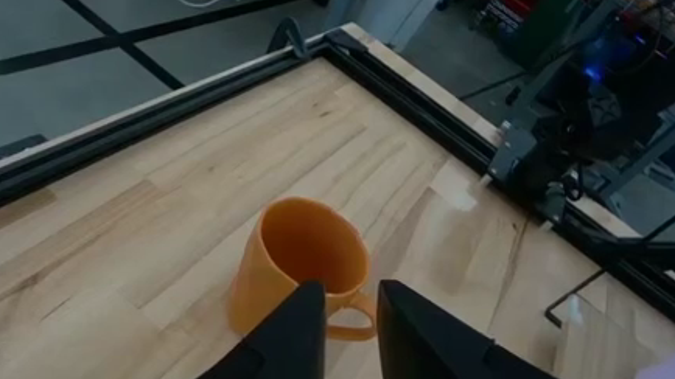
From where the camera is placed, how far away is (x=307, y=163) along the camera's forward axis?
58.7 cm

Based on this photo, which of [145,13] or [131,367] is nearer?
[131,367]

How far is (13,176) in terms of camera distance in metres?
0.375

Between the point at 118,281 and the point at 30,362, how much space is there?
85 mm

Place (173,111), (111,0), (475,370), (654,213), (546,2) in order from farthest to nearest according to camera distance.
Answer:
(546,2) → (654,213) → (111,0) → (173,111) → (475,370)

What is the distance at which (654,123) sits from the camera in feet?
2.068

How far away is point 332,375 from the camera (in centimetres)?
40.6

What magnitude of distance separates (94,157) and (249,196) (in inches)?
5.84

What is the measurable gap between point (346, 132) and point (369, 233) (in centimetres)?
17.4

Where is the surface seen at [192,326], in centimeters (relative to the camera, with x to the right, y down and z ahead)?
(-11.2, 10.6, 37.7)

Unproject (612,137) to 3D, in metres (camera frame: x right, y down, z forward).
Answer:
(0.340, -0.064, 0.648)

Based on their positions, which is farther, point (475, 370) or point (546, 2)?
point (546, 2)

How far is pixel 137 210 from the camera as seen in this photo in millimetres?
426

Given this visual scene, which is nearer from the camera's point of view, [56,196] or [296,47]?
[56,196]

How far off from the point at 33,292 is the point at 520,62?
400.0 cm

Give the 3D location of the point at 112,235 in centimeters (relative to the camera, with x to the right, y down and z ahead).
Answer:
(-18.3, 3.7, 39.8)

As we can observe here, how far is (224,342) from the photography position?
38.0 centimetres

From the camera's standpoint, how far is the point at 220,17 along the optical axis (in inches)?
100.44

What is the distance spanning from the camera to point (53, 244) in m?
0.367

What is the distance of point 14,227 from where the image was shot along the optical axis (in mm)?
361

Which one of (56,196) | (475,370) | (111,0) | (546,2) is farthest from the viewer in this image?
(546,2)

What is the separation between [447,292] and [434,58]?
302.3 cm

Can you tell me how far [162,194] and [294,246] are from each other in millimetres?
143
